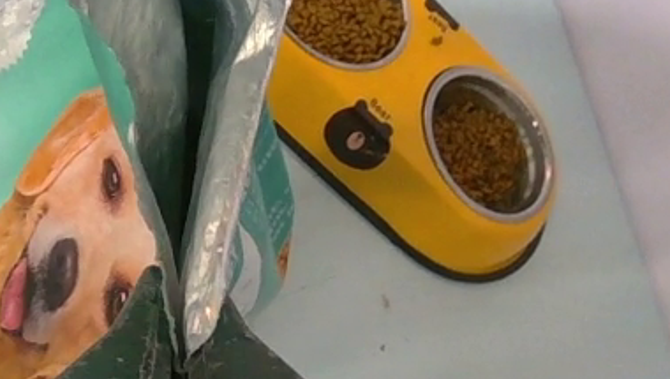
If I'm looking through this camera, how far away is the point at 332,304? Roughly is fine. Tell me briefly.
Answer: Maybe 56 cm.
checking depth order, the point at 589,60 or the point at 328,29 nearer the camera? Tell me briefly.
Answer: The point at 328,29 is closest.
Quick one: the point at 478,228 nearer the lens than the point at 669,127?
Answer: Yes
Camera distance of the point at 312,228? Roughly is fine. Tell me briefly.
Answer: I'd estimate 57 cm.
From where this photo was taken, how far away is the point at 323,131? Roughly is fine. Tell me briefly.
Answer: The point at 323,131 sits about 58 cm away.
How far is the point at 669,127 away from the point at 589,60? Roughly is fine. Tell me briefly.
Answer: About 11 cm, straight-line.
